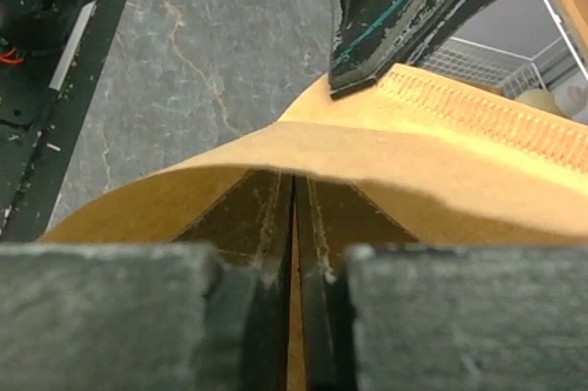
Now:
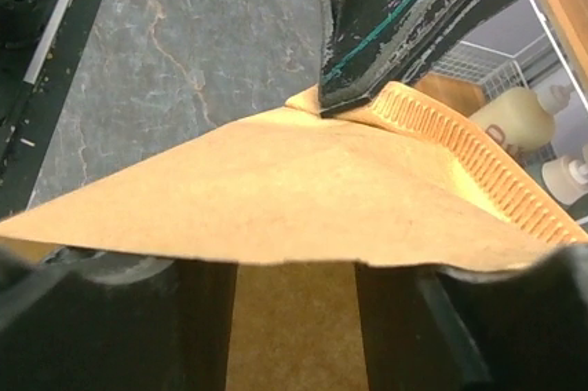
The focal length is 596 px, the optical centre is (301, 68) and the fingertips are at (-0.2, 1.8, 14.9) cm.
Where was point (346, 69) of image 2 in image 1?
[353, 53]
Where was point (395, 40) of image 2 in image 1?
[399, 25]
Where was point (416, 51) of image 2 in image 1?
[419, 35]
